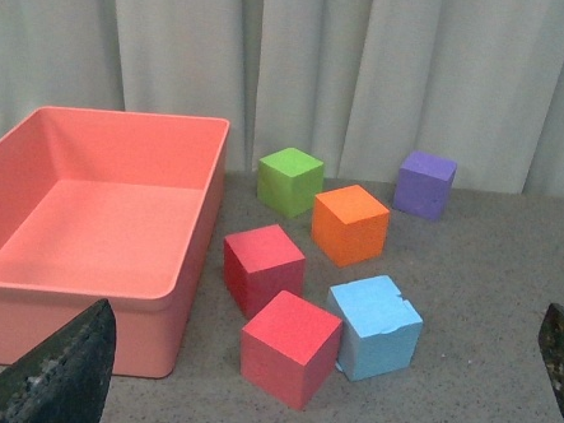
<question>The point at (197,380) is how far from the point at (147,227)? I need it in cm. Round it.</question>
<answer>23</answer>
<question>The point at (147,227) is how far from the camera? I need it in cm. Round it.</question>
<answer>60</answer>
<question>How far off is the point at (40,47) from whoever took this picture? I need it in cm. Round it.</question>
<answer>64</answer>
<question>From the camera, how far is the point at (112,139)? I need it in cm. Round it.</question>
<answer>64</answer>
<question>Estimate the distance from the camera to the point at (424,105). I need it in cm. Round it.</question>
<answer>68</answer>
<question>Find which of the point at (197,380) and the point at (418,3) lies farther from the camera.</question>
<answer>point at (418,3)</answer>
